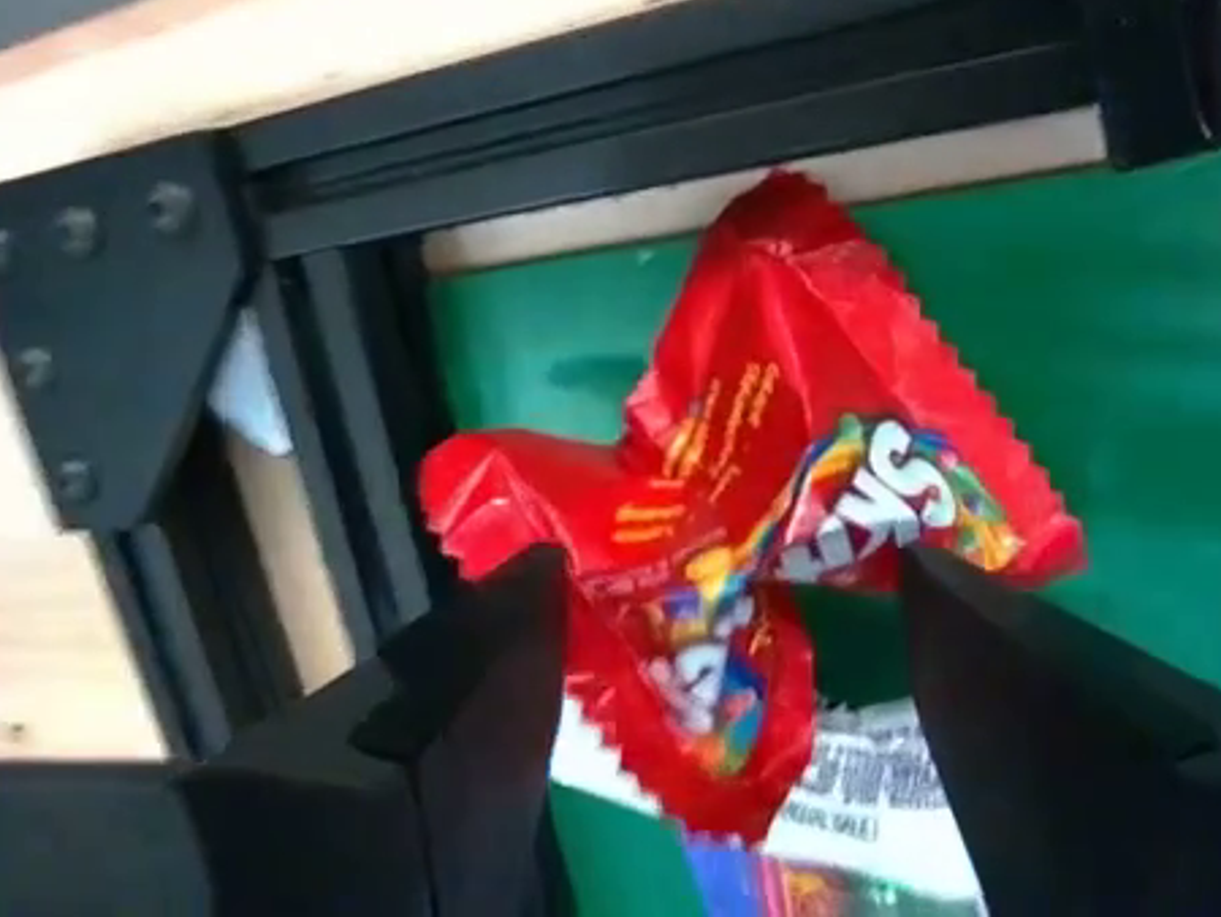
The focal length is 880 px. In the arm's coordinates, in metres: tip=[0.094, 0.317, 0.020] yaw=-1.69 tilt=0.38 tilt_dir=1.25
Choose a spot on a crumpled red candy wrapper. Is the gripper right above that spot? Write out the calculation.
Crumpled red candy wrapper: at (782, 495)
Spot straight below the gripper: (746, 589)
Error right in the image ≈ 0.004 m
Error up in the image ≈ 0.012 m
Image right, in the arm's axes = (cos(yaw), sin(yaw)) = (cos(-1.69), sin(-1.69)) = (-0.119, -0.993)
Image up, in the arm's axes = (-sin(yaw), cos(yaw)) = (0.993, -0.119)
Move = error right × image right + error up × image up = 0.004 × (-0.119, -0.993) + 0.012 × (0.993, -0.119) = (0.011, -0.005) m
Goal = tip + move = (0.094, 0.317) + (0.011, -0.005) = (0.105, 0.312) m
Distance to move = √(0.011² + (-0.005)²) = 0.012 m
Lined up (within 0.02 m)? 0.012 < 0.02, so yes
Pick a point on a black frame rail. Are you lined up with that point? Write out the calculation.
Black frame rail: at (687, 77)
Spot straight below the gripper: (746, 589)
Error right in the image ≈ -0.012 m
Error up in the image ≈ 0.061 m
Image right, in the arm's axes = (cos(yaw), sin(yaw)) = (cos(-1.69), sin(-1.69)) = (-0.119, -0.993)
Image up, in the arm's axes = (-sin(yaw), cos(yaw)) = (0.993, -0.119)
Move = error right × image right + error up × image up = -0.012 × (-0.119, -0.993) + 0.061 × (0.993, -0.119) = (0.062, 0.005) m
Goal = tip + move = (0.094, 0.317) + (0.062, 0.005) = (0.156, 0.322) m
Distance to move = √(0.062² + 0.005²) = 0.062 m
Lined up (within 0.02 m)? 0.062 ≥ 0.02, so no
